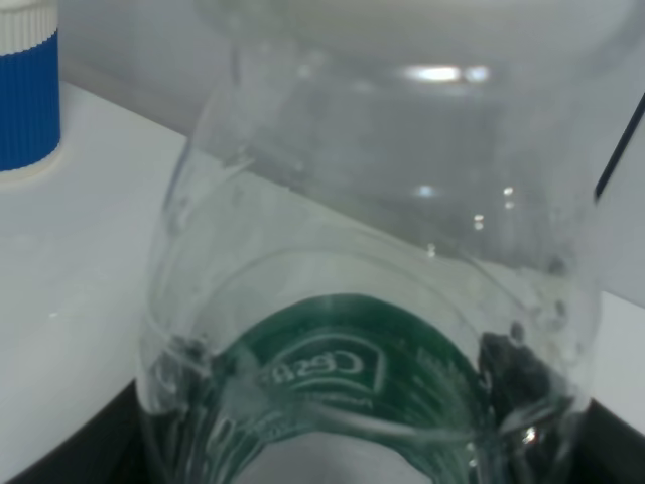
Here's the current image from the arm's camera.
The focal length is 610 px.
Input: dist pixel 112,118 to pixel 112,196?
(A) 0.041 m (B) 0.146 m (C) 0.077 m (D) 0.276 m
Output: C
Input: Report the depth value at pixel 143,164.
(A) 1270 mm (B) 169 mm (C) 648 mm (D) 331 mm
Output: D
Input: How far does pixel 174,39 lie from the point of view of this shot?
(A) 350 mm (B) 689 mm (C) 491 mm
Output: A
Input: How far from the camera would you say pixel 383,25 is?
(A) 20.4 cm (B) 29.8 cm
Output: B
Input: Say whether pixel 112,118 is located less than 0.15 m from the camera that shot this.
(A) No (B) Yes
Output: A
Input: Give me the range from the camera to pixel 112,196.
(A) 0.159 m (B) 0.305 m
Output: B
